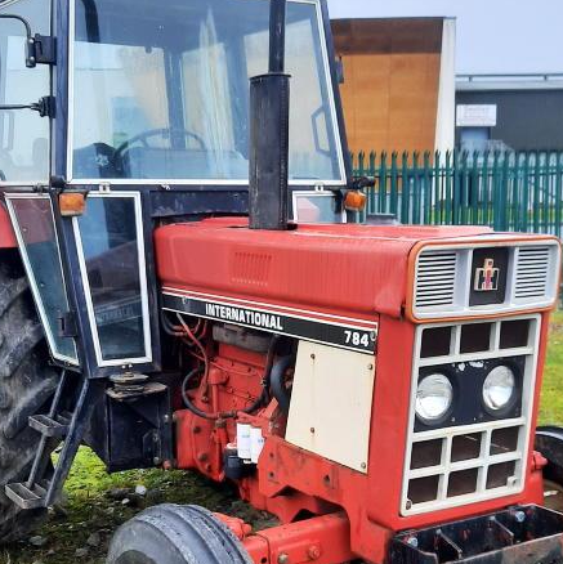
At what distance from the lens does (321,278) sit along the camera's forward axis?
2.79 meters

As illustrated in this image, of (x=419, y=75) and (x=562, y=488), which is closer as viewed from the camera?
(x=562, y=488)

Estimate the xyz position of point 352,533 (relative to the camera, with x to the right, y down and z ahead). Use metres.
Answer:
(0.22, 0.77, 2.74)

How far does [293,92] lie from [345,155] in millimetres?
358

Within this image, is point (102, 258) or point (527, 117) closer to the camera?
point (102, 258)

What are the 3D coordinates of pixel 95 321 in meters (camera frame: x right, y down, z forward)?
(-0.72, 0.15, 3.53)

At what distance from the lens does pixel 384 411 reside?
259 centimetres

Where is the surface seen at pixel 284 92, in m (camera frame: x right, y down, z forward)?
(0.01, -0.62, 3.01)

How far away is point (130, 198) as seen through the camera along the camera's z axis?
3.56m

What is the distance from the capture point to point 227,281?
323cm

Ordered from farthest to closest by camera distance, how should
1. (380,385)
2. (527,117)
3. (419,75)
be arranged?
1. (527,117)
2. (419,75)
3. (380,385)

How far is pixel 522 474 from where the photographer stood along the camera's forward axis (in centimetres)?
285

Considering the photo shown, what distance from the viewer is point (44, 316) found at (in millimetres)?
3790

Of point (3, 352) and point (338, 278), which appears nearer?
point (338, 278)

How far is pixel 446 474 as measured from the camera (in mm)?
2669

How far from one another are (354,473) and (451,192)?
8.84 meters

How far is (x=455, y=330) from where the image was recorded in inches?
103

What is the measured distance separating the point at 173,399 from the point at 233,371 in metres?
0.45

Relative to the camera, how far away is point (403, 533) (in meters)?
2.62

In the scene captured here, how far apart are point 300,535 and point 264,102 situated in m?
1.41

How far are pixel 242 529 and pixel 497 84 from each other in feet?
109

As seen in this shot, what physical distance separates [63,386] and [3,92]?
137 cm

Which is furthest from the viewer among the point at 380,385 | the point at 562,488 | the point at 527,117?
the point at 527,117
